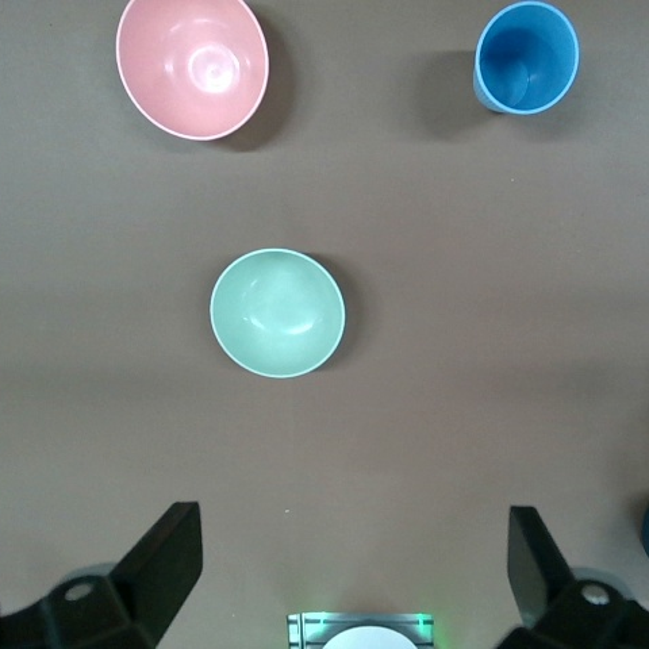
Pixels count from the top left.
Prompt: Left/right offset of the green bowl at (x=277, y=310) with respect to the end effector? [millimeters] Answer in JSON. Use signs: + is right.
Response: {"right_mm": -115}

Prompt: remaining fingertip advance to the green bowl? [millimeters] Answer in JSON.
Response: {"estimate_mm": 430}

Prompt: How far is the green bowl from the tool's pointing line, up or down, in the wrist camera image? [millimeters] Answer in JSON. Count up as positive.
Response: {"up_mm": 29}

